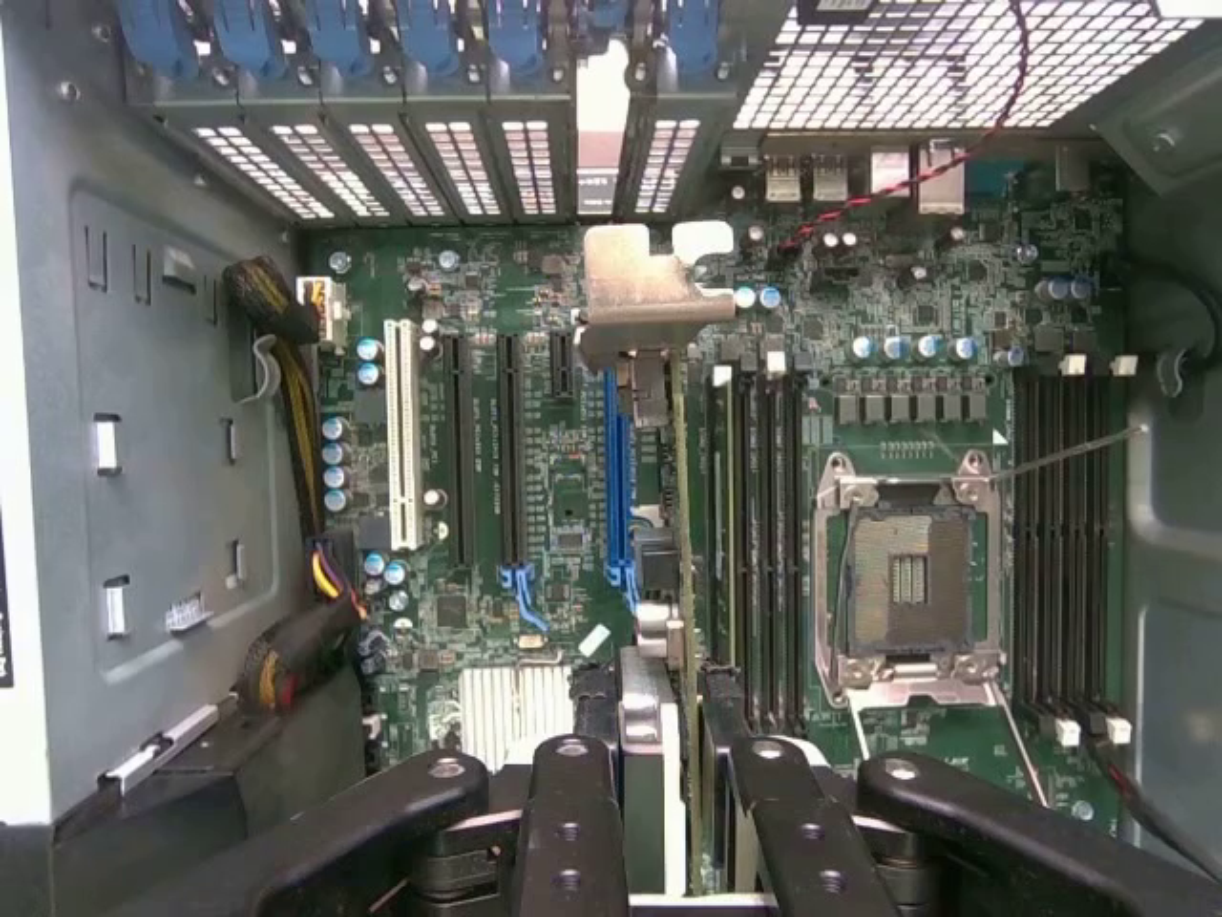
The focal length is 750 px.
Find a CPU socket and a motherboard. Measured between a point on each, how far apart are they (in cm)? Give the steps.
CPU socket: at (905, 543), depth ≈ 29.7 cm
Motherboard: at (892, 358), depth ≈ 28.9 cm
Gap across the image ≈ 7.3 cm
Depth gap = 29.7 − 28.9 = 0.8 cm
Straight-line distance = √(gap across the image² + depth gap²) = √(7.3² + 0.8²) = 7.3 cm
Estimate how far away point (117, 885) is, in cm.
15.9
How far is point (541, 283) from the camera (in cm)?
29.0
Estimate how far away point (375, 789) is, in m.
0.095
